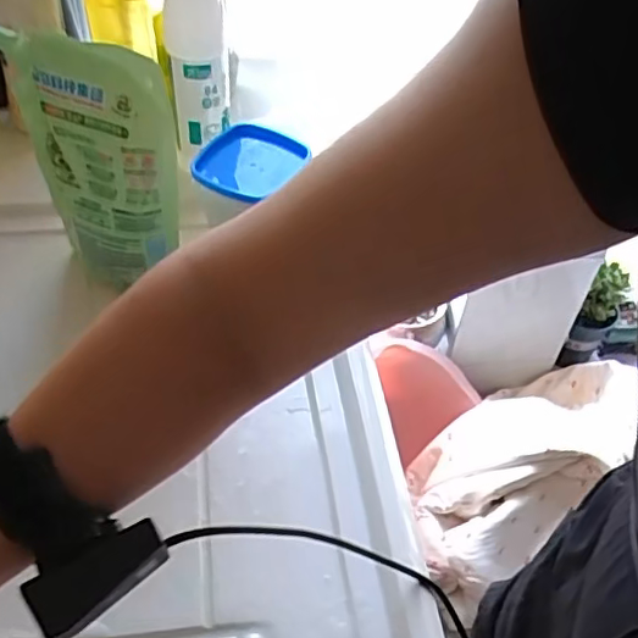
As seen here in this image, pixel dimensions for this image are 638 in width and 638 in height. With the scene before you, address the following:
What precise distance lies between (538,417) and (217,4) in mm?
1034

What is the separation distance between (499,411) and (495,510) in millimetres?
243

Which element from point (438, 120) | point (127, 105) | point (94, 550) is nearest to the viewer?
point (438, 120)

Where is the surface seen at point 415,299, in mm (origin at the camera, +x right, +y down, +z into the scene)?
(42, -8, 305)

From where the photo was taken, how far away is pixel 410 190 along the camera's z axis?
28.1 centimetres

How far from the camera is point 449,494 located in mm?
1315

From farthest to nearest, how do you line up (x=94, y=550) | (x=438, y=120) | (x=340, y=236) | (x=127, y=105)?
(x=127, y=105) > (x=94, y=550) > (x=340, y=236) > (x=438, y=120)

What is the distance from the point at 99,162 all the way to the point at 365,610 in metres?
0.403

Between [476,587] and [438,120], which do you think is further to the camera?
[476,587]

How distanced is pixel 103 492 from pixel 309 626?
7.64 inches

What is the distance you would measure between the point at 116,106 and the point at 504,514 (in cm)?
102.8

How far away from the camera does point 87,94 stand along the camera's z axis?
539 millimetres

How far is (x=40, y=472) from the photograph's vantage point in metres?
0.327

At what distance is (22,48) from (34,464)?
346mm

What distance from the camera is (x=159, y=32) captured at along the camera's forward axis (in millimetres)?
700

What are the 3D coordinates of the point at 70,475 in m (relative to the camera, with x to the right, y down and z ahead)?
(-0.122, 0.077, 0.332)

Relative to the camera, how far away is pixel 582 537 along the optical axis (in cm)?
46.1

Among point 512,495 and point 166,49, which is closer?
point 166,49

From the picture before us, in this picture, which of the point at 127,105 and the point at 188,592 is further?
the point at 127,105

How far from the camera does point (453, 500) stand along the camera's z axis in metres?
1.301

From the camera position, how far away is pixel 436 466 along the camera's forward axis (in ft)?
4.626

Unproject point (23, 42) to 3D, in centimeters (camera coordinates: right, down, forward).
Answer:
(-21.5, -19.9, 52.5)

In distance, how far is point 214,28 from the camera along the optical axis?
0.715 meters
